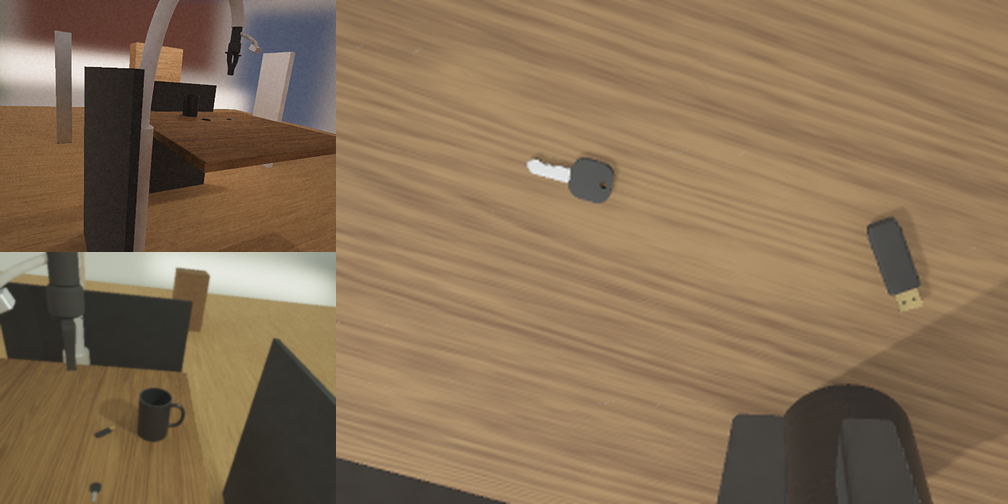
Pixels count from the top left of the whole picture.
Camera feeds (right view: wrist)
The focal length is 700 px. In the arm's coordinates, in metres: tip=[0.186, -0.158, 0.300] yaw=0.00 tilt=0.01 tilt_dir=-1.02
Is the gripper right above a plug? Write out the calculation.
Plug: at (894, 262)
Where the gripper would land: (786, 130)
Error right in the image ≈ 0.057 m
Error up in the image ≈ -0.064 m
Image right, in the arm's axes = (cos(yaw), sin(yaw)) = (cos(0.00), sin(0.00)) = (1.000, 0.000)
Image up, in the arm's axes = (-sin(yaw), cos(yaw)) = (0.000, 1.000)
Move = error right * image right + error up * image up = 0.057 * (1.000, 0.000) + (-0.064) * (0.000, 1.000) = (0.057, -0.064) m
New position = tip + move = (0.186, -0.158) + (0.057, -0.064) = (0.243, -0.222) m
Length of the move = sqrt(0.057^2 + (-0.064)^2) = 0.086 m
Lined up (within 0.02 m)? 0.086 >= 0.02, so no
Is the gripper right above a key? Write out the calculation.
Key: at (580, 177)
Where the gripper would land: (786, 130)
Error right in the image ≈ -0.100 m
Error up in the image ≈ -0.025 m
Image right, in the arm's axes = (cos(yaw), sin(yaw)) = (cos(0.00), sin(0.00)) = (1.000, 0.000)
Image up, in the arm's axes = (-sin(yaw), cos(yaw)) = (0.000, 1.000)
Move = error right * image right + error up * image up = -0.100 * (1.000, 0.000) + (-0.025) * (0.000, 1.000) = (-0.100, -0.025) m
New position = tip + move = (0.186, -0.158) + (-0.100, -0.025) = (0.086, -0.183) m
Length of the move = sqrt((-0.100)^2 + (-0.025)^2) = 0.103 m
Lined up (within 0.02 m)? 0.103 >= 0.02, so no
